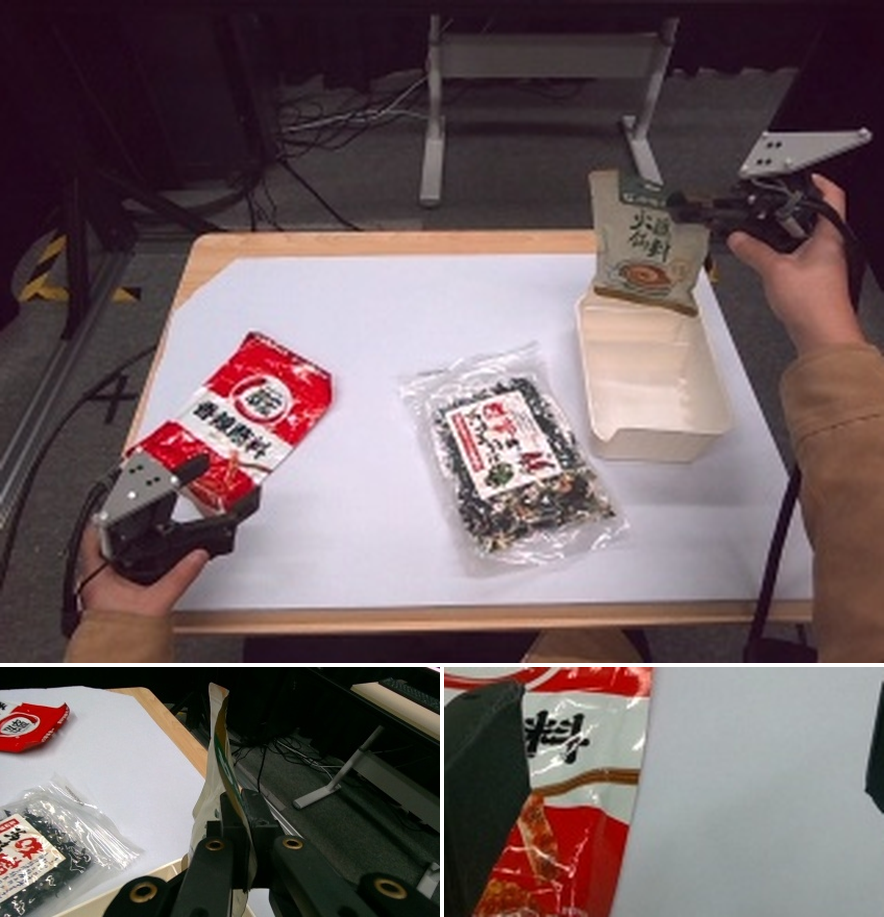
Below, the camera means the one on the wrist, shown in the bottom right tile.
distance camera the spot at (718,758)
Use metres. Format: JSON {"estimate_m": 0.194}
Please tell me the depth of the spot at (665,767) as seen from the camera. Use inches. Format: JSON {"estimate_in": 7.5}
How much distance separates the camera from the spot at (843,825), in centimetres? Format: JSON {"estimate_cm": 18.2}
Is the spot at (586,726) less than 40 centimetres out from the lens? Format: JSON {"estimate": true}
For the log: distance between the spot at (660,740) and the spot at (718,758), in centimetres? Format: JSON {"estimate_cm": 2.4}
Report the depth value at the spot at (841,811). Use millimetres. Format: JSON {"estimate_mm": 185}
